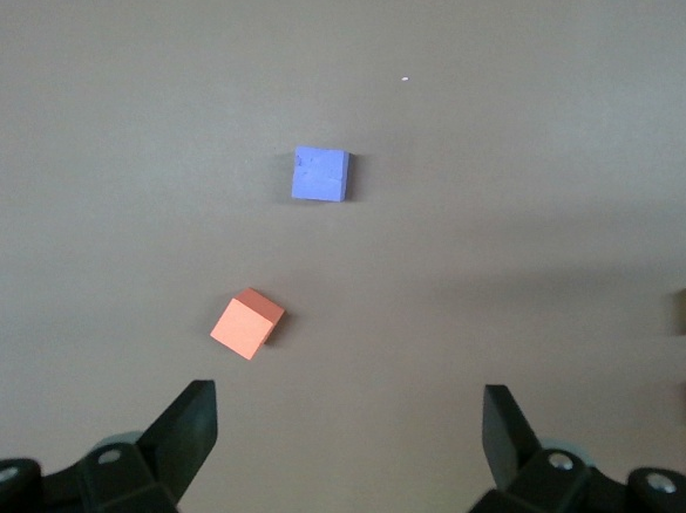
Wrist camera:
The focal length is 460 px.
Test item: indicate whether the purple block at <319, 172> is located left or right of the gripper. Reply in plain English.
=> The side of the gripper that the purple block at <319, 172> is on is the left.
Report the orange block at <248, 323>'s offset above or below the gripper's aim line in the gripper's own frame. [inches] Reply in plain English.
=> The gripper's vertical error to the orange block at <248, 323>, expressed in its own frame, is 3.2 in down.
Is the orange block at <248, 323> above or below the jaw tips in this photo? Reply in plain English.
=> The orange block at <248, 323> appears above the jaw tips in the photo.
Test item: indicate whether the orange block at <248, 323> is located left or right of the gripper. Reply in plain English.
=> The side of the gripper that the orange block at <248, 323> is on is the left.
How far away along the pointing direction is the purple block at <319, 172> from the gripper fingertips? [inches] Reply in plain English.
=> The fingertips would draw even with the purple block at <319, 172> after a forward move of 15.4 in.
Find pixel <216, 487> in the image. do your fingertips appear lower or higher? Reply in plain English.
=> In the image, the fingertips appear higher than pixel <216, 487>.
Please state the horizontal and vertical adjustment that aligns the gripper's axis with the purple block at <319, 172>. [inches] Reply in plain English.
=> Aligning the claw with the purple block at <319, 172> in the tool frame takes 2.4 in to the left and 4.1 in up.
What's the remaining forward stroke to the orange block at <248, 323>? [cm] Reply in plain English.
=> The approach depth from the fingertips to the orange block at <248, 323> is about 39.7 cm.
